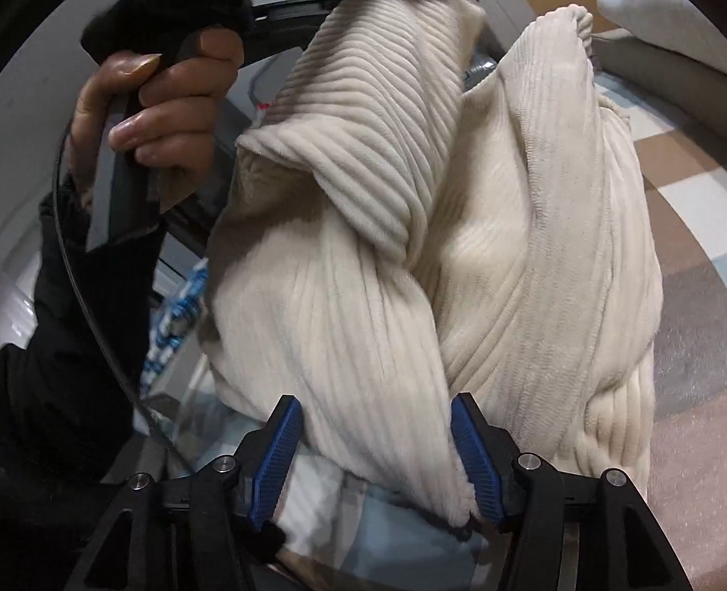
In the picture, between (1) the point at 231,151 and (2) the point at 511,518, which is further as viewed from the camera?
(1) the point at 231,151

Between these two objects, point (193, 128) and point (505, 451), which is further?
point (193, 128)

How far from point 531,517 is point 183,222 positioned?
8.520ft

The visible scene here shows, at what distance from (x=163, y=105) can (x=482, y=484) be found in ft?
0.581

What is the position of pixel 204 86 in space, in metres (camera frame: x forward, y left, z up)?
(0.105, 0.073, 0.096)

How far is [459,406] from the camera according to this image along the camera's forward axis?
0.092 metres

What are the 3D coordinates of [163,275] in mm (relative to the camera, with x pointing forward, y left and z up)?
(2364, 1786, 199)

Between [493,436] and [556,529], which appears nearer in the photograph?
[556,529]

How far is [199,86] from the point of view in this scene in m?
0.102

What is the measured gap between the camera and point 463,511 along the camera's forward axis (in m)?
0.082

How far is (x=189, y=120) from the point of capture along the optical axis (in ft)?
0.348

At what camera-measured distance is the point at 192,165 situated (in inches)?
4.89

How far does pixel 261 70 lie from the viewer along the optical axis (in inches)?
57.24

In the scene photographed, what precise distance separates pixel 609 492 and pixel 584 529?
1.3cm

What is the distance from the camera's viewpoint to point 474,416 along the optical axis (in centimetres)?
8.6

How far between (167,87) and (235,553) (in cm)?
15.4

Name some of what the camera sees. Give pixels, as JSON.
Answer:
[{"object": "big cream ribbed-knit sweater", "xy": [468, 252]}]

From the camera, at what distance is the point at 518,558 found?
0.036m
